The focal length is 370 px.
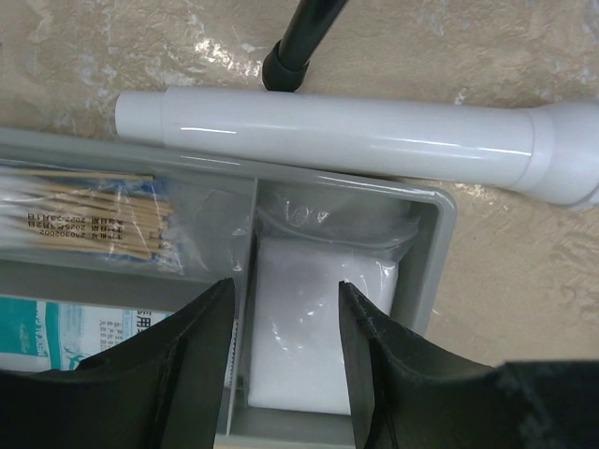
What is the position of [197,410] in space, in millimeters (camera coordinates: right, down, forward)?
(-28, 47, 93)

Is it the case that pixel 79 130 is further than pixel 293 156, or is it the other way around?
pixel 79 130

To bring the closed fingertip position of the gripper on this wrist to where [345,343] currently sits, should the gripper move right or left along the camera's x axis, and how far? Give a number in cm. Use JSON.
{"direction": "right", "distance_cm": 2.2}

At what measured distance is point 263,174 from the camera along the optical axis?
14.8cm

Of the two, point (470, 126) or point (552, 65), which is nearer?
point (470, 126)

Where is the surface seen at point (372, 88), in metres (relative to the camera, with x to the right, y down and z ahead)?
(0.032, -0.067, 0.174)

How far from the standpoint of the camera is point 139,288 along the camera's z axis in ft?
0.600

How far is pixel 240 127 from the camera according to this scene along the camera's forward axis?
0.146 meters

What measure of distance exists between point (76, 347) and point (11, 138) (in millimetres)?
113

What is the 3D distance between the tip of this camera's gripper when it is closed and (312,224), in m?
0.046

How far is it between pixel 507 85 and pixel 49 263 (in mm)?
243

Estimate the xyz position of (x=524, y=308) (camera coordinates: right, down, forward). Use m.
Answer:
(0.128, 0.047, 0.210)

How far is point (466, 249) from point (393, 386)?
15.6 centimetres

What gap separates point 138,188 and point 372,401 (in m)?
0.146

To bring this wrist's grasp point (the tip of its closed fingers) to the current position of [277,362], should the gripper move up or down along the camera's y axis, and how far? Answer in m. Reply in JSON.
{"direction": "down", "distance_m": 0.045}

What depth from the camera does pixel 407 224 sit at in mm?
173

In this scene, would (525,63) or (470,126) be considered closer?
(470,126)

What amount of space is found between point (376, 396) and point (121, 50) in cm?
17.6

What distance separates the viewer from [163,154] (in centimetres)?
14.6

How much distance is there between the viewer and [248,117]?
0.477 ft

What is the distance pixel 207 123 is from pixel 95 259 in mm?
95

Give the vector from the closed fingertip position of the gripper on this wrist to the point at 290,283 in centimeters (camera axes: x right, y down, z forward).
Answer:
(0.1, 0.3, 2.7)

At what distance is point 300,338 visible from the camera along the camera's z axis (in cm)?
18.3

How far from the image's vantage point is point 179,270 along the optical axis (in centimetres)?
19.1

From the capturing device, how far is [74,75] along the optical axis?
6.54 inches
